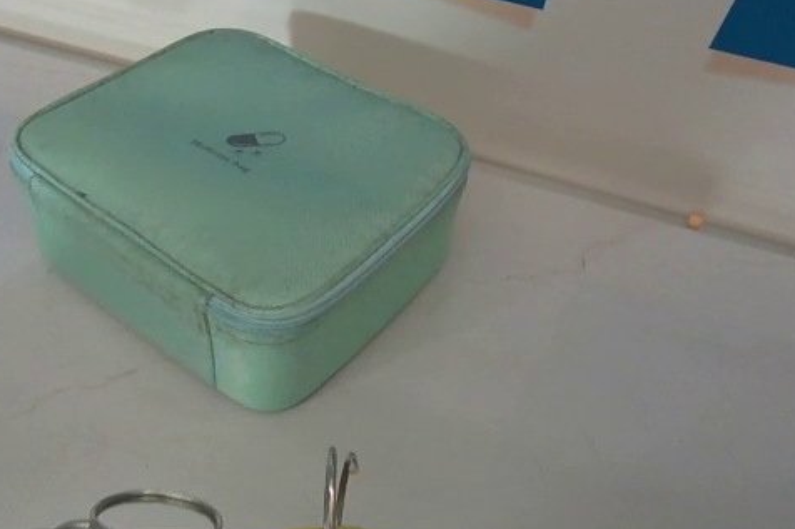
Give me the width of the green case, please. (in centimeters)
Answer: 26.5 centimeters
